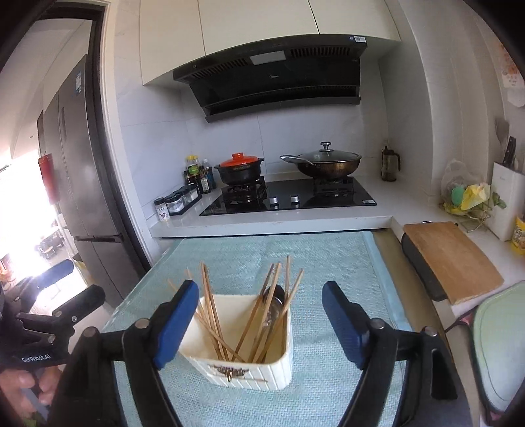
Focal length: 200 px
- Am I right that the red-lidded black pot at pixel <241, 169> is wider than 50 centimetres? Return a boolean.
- False
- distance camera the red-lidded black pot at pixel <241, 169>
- I'd estimate 892 millimetres.
